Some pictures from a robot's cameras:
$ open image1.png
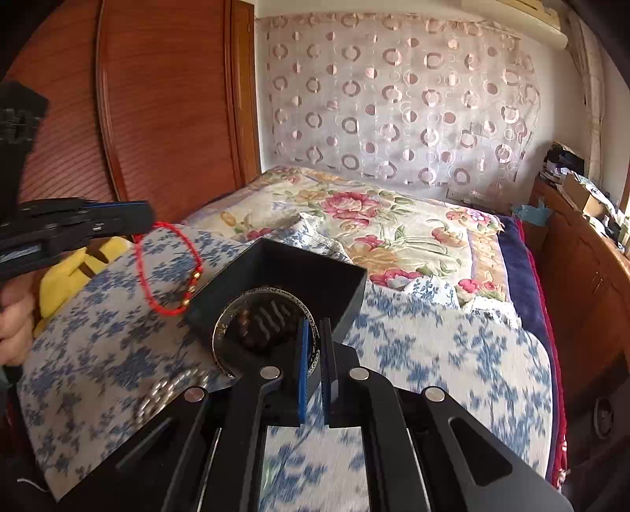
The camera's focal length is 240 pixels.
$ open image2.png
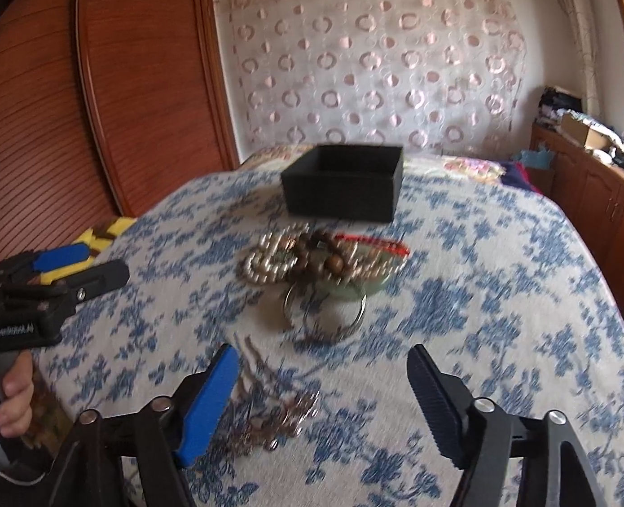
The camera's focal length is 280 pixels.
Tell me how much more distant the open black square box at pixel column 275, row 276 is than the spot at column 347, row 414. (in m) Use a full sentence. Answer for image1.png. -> Relative to the camera, the open black square box at pixel column 275, row 276 is deeper than the spot at column 347, row 414 by 0.21 m.
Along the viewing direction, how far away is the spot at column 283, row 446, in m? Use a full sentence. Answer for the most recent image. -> Looking through the camera, the spot at column 283, row 446 is about 0.13 m away.
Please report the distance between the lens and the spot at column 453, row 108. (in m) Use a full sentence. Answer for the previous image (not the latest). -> The spot at column 453, row 108 appears at a camera distance of 1.29 m.
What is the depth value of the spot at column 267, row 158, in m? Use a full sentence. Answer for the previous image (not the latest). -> The spot at column 267, row 158 appears at a camera distance of 2.20 m.
